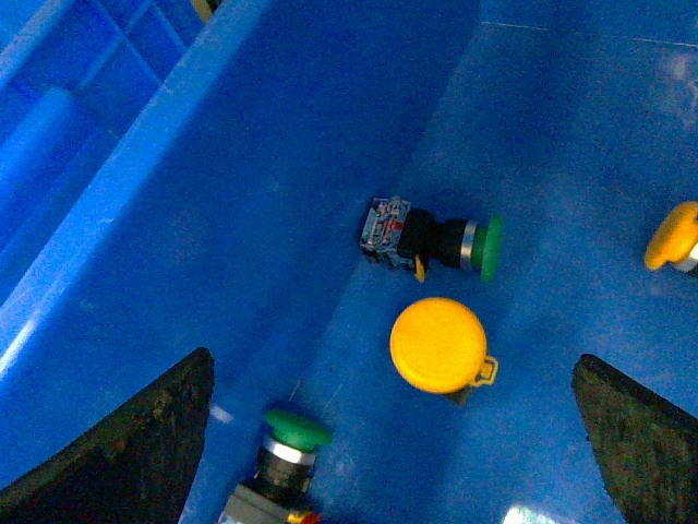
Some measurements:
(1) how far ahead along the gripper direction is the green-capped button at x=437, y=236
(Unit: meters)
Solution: ~0.145 m.
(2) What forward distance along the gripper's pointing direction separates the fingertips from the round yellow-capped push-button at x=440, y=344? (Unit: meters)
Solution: ~0.075 m.
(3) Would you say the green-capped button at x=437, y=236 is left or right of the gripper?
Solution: Right.
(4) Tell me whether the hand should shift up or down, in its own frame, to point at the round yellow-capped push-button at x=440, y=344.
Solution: Down.
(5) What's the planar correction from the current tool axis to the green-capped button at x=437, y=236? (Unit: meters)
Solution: Right by 0.041 m, then down by 0.039 m.
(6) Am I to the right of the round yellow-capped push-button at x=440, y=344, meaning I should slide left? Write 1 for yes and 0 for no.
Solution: 0
